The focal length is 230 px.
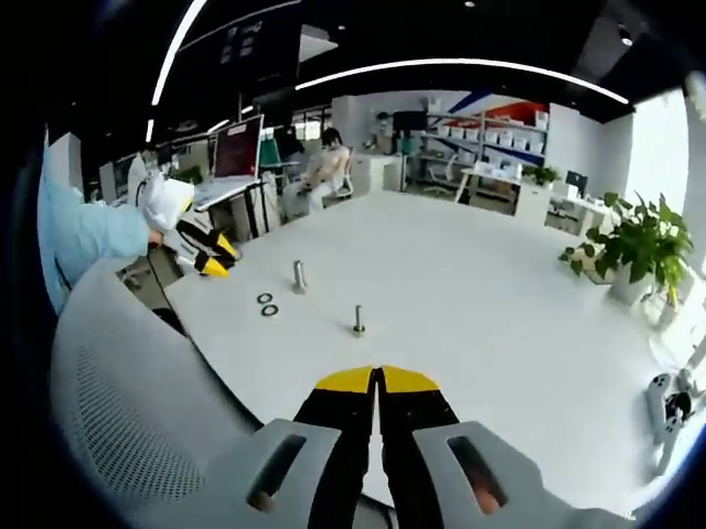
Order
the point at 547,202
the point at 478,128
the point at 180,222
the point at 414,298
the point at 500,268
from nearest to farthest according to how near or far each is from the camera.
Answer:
the point at 180,222 < the point at 414,298 < the point at 500,268 < the point at 547,202 < the point at 478,128

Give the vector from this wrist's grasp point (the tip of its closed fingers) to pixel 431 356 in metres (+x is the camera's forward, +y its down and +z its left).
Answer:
(0.204, 0.088, -0.085)

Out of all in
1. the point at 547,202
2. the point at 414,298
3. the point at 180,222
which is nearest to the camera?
the point at 180,222

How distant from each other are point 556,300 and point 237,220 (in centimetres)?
266.4

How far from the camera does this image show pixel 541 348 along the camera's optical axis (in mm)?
314

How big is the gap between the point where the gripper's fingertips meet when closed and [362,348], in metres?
0.234

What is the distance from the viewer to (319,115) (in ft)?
18.496

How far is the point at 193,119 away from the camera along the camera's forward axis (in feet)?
12.329

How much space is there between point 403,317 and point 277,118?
2130 millimetres

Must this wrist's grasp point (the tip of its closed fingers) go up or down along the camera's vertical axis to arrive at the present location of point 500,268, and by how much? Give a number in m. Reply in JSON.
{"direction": "up", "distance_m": 0.043}

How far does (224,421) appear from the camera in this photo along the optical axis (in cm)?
21.8

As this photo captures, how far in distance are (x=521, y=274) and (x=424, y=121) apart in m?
3.977

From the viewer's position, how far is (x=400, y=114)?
3565 millimetres

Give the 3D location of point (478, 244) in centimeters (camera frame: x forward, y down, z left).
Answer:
(68.7, -6.2, -34.7)

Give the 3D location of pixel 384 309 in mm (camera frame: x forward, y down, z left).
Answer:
(431, 85, -28)

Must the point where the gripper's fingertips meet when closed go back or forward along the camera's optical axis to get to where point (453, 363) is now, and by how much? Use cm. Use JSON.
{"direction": "forward", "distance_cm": 18.9}

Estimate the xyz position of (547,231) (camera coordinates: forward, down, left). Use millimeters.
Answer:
(825, -144, -807)

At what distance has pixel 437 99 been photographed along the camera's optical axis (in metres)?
4.364

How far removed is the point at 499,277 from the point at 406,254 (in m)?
0.254

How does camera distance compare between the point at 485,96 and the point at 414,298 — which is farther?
the point at 485,96

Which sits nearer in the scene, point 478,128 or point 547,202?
point 547,202

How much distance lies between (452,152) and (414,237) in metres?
5.020

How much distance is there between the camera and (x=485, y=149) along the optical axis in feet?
13.834

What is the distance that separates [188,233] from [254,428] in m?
0.318

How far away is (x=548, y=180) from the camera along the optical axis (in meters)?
2.275

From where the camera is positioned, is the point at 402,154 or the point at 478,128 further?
the point at 478,128

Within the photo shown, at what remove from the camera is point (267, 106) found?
1557mm
